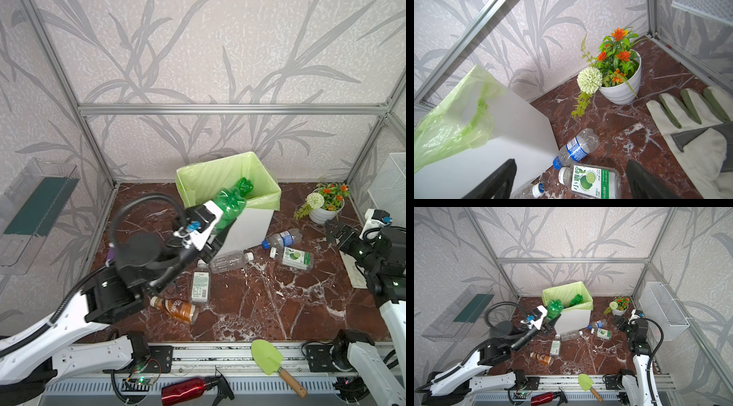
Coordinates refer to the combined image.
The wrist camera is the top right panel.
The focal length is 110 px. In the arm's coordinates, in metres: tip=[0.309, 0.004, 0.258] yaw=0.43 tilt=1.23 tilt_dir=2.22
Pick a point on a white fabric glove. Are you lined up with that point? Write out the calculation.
White fabric glove: pixel (690, 137)
Going straight down, the gripper lands at: (627, 186)
Gap right in the image: about 0.150 m
Gap up in the image: about 0.069 m
Image right, in the arm's axes = (cos(yaw), sin(yaw)) = (cos(0.43), sin(0.43)) = (0.909, 0.417)
Image up, in the arm's axes = (-sin(yaw), cos(yaw)) = (-0.417, 0.909)
Move = gap right * image right + gap up * image up = 0.150 * (0.909, 0.417) + 0.069 * (-0.417, 0.909) = (0.108, 0.125) m
Goal = tip + move = (0.309, 0.004) + (0.108, 0.125) = (0.417, 0.129) m
Distance to move = sqrt(0.108^2 + 0.125^2) = 0.165 m
Lined up (within 0.02 m)? 0.165 >= 0.02, so no
